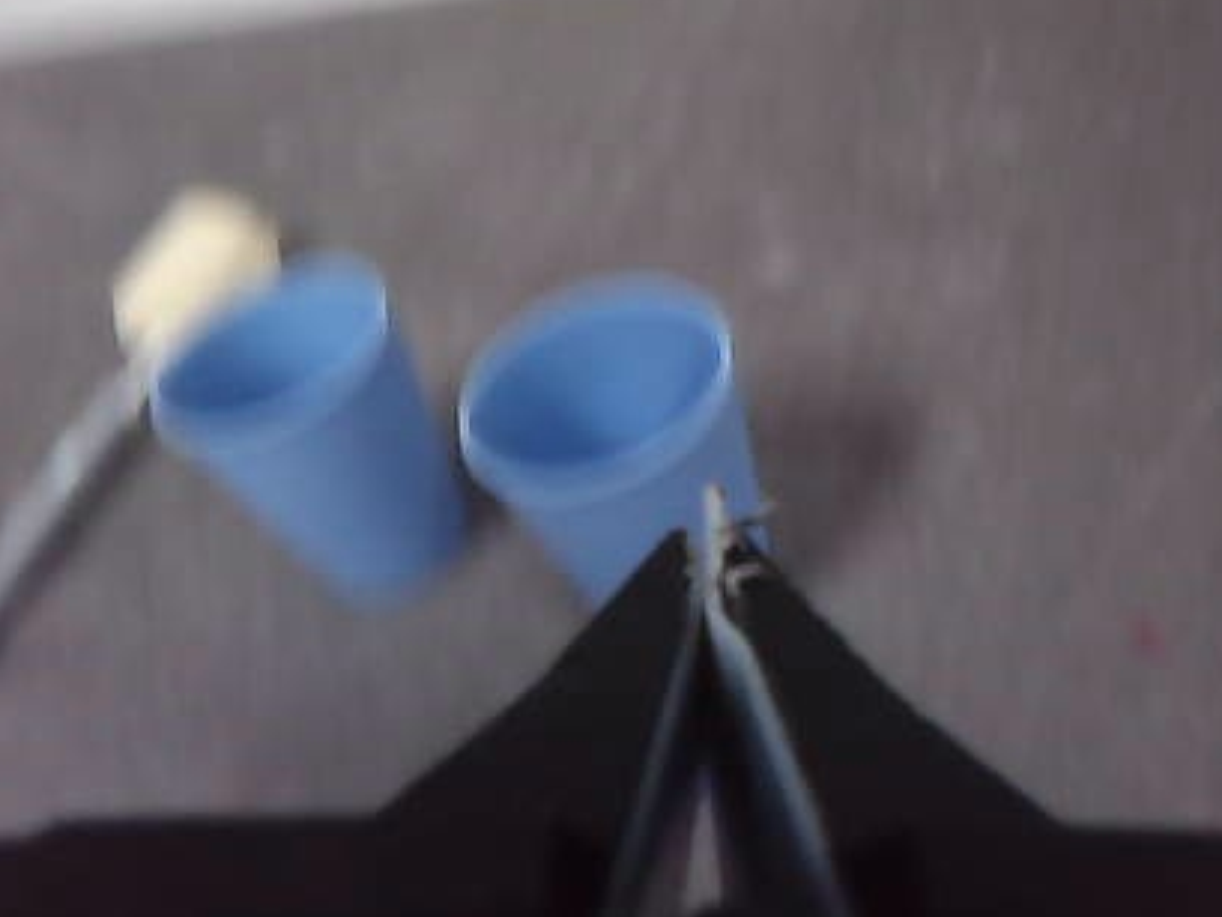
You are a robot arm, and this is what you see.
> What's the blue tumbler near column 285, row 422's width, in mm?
71 millimetres.
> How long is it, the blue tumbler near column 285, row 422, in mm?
116 millimetres.
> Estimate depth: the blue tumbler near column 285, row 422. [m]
0.415 metres.
